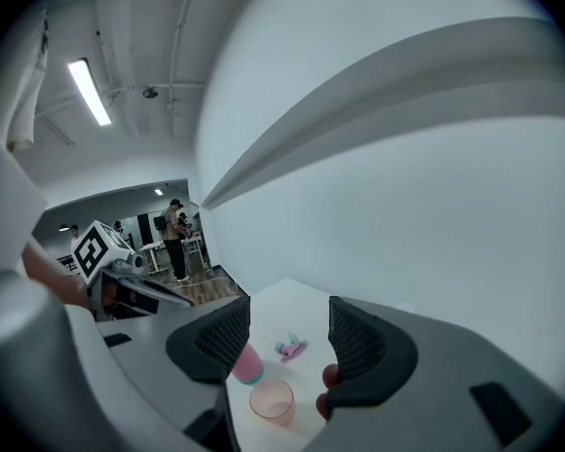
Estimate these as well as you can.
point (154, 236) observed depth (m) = 4.2
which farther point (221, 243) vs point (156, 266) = point (156, 266)
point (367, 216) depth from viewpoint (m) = 0.4
